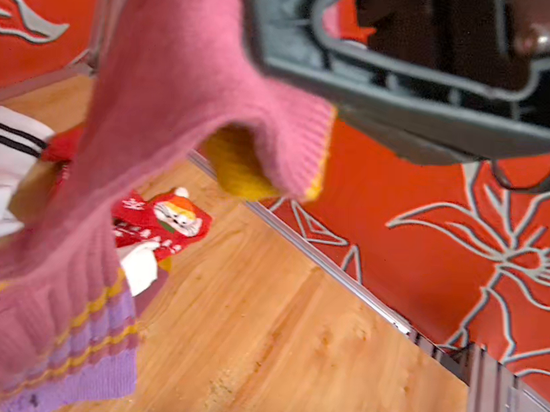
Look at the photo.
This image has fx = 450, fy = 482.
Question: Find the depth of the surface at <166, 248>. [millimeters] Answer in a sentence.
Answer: The surface at <166, 248> lies at roughly 506 millimeters from the camera.

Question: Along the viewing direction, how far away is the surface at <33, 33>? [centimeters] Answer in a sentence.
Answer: The range from the camera to the surface at <33, 33> is 60.2 centimeters.

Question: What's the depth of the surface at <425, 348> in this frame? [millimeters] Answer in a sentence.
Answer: The range from the camera to the surface at <425, 348> is 662 millimeters.

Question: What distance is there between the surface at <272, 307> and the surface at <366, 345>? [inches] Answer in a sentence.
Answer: Measured point to point, the surface at <272, 307> and the surface at <366, 345> are 5.3 inches apart.

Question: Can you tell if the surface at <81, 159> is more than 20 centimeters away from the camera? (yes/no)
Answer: No

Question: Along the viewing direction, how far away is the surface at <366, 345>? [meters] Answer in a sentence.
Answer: The camera is separated from the surface at <366, 345> by 0.585 meters.

